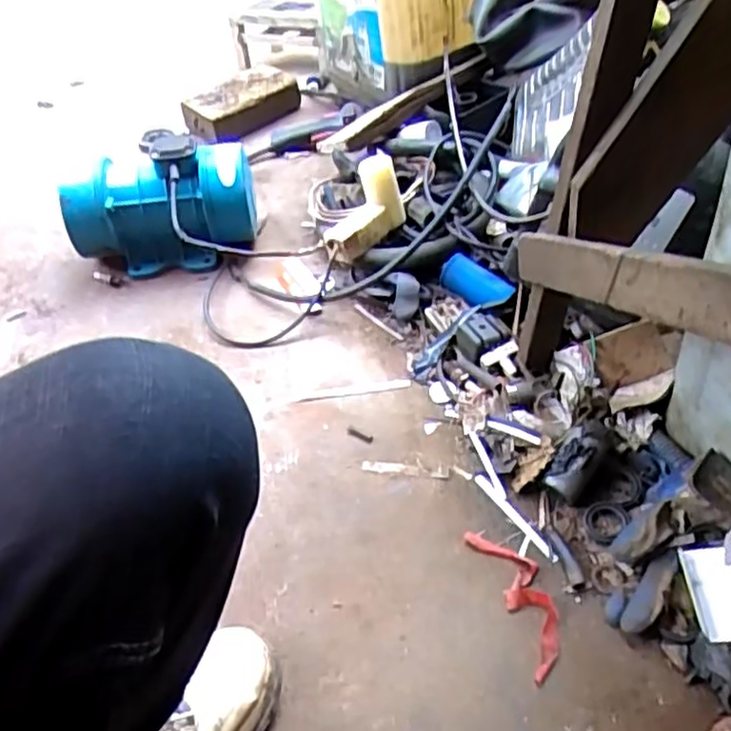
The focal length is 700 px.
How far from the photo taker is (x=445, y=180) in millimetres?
1009

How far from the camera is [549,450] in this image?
2.345 feet

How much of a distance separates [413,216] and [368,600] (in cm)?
51.8

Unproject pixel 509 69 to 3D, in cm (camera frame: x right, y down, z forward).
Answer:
(19.5, -40.0, 94.9)

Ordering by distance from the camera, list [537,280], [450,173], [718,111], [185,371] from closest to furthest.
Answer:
[185,371]
[718,111]
[537,280]
[450,173]

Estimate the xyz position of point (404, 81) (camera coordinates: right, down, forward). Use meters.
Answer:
(0.059, -0.434, 1.073)

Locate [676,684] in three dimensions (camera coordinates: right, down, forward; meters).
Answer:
(0.264, 0.271, 0.596)

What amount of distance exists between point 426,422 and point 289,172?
59.4cm

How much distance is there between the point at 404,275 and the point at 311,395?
20.0cm

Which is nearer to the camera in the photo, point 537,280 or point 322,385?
point 537,280

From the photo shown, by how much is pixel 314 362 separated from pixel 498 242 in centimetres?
27.6

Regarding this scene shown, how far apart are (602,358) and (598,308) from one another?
0.054m

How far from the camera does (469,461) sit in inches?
29.98

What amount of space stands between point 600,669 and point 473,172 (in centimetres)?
59.9

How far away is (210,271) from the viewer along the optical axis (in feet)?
3.256

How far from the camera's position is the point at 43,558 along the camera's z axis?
0.773 ft

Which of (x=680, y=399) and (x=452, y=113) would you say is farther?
(x=452, y=113)

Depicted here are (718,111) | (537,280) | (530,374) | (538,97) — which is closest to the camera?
(718,111)

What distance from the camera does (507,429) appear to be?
0.765 meters

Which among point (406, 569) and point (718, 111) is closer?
point (718, 111)

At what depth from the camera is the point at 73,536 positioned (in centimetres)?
23.8

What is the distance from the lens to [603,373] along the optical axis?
75.0 centimetres

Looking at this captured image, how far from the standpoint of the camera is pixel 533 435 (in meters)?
0.750
